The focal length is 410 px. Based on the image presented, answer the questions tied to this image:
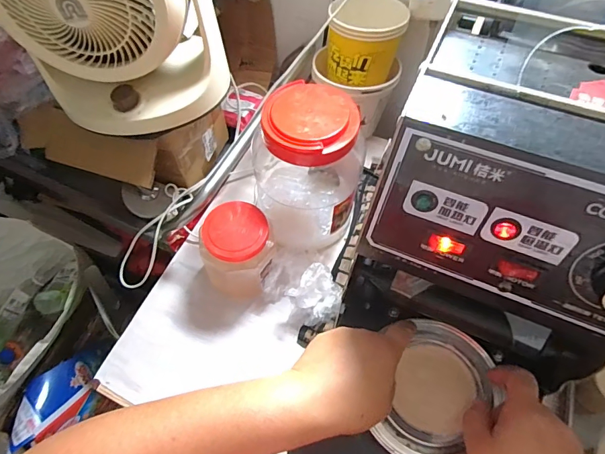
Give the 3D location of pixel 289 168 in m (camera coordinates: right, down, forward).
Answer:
(-0.026, -0.097, 0.698)

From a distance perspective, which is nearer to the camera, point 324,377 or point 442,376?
point 324,377

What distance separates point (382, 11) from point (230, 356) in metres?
0.620

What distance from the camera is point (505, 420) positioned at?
0.312m

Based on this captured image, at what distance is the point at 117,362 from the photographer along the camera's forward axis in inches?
21.54

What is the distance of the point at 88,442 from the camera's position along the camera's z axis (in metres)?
0.258

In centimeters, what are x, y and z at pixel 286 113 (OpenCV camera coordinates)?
(-2.2, -13.7, 50.6)

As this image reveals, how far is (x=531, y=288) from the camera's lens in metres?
0.285

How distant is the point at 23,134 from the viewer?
0.718 m

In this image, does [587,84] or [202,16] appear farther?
[202,16]

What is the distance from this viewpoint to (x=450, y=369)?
14.82 inches

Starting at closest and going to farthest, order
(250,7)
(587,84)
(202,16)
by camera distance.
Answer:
(587,84), (202,16), (250,7)

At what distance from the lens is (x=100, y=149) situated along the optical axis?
0.595 metres

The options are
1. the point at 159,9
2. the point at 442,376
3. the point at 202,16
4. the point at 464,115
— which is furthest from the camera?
the point at 202,16

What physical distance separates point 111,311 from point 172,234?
0.387 m

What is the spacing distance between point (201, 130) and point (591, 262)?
0.567m

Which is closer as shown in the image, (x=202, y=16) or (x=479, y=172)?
(x=479, y=172)

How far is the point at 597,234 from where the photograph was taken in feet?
0.817

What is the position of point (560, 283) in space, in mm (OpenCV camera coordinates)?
(161, 37, 275)

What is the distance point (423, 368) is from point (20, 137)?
779 mm

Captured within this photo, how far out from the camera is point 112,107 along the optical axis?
536mm

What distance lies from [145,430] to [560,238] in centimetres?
29.2

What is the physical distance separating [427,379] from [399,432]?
53 mm
